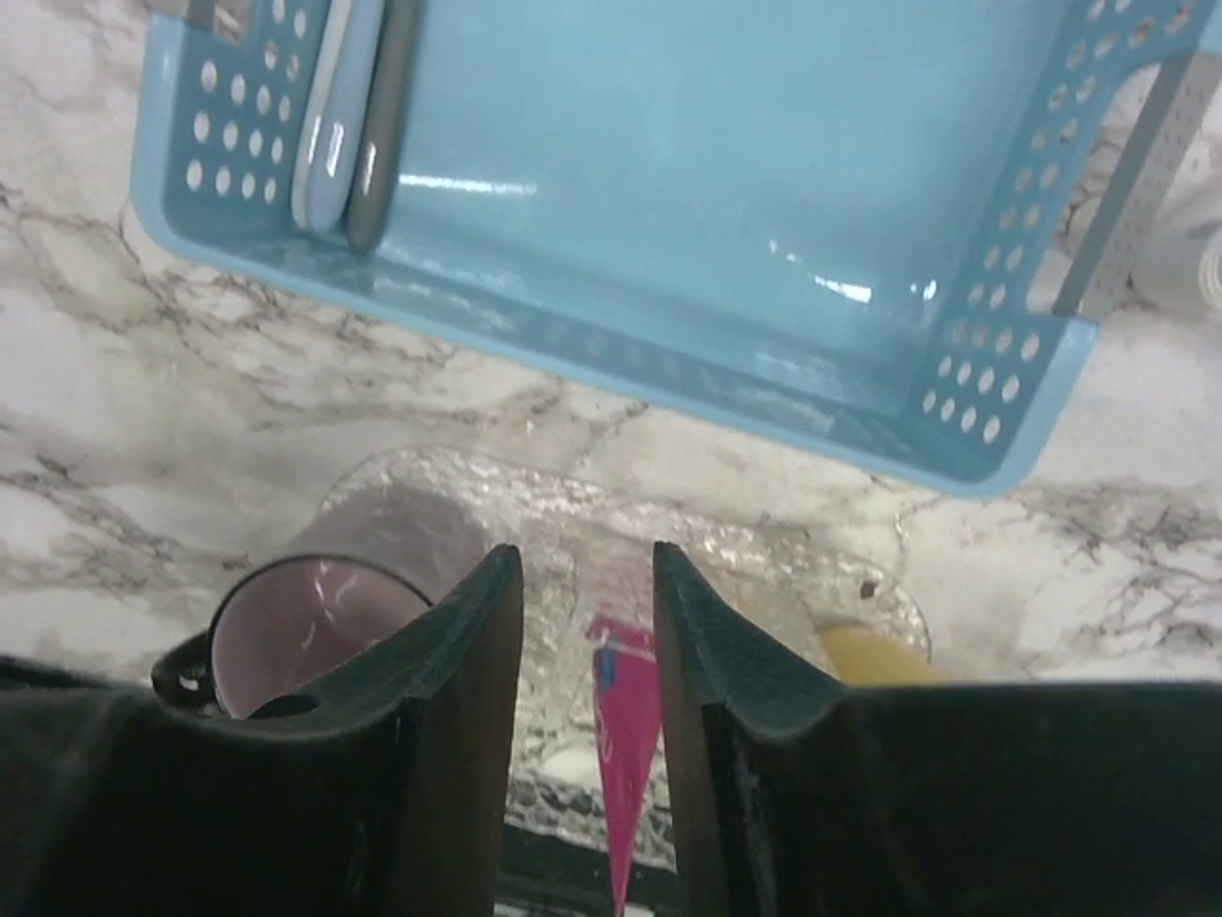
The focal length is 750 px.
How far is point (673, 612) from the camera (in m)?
0.105
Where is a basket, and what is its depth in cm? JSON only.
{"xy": [764, 211], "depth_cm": 30.0}
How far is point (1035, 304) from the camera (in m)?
0.268
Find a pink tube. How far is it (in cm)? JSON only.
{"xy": [629, 746], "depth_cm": 21.3}
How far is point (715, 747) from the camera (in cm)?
5.6
